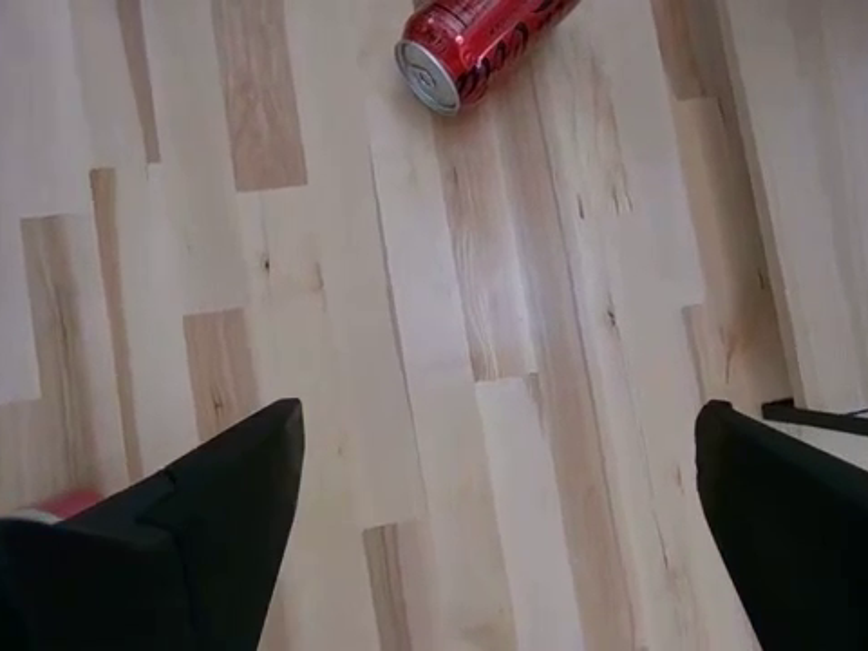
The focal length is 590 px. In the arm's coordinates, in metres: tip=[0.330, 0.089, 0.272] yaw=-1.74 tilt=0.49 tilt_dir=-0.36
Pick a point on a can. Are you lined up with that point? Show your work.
Can: at (469, 37)
Going straight down, the gripper lands at: (423, 408)
Error right in the picture ≈ 0.021 m
Error up in the picture ≈ 0.215 m
Picture right, in the arm's axes = (cos(yaw), sin(yaw)) = (cos(-1.74), sin(-1.74)) = (-0.168, -0.986)
Picture up, in the arm's axes = (-sin(yaw), cos(yaw)) = (0.986, -0.168)
Move = error right · picture right + error up · picture up = 0.021 · (-0.168, -0.986) + 0.215 · (0.986, -0.168) = (0.208, -0.057) m
Target = tip + move = (0.330, 0.089) + (0.208, -0.057) = (0.538, 0.032) m
Distance to move = √(0.208² + (-0.057)²) = 0.216 m
Lined up (within 0.02 m)? 0.216 ≥ 0.02, so no
